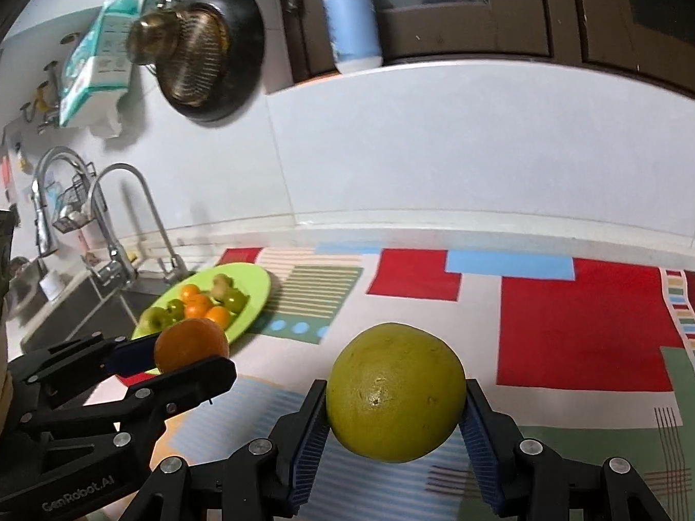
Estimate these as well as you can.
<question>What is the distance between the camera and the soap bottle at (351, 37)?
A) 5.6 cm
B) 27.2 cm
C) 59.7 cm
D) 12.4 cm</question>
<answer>B)</answer>
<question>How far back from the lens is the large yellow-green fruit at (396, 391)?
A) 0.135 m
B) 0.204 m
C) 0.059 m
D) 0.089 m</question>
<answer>D)</answer>
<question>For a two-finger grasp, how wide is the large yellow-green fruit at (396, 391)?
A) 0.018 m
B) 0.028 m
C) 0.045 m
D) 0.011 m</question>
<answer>C)</answer>
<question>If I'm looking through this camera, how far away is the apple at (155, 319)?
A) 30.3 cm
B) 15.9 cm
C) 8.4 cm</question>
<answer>A)</answer>
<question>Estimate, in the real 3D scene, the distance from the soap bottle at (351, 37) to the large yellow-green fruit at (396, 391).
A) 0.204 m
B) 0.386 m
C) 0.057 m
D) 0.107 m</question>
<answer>B)</answer>
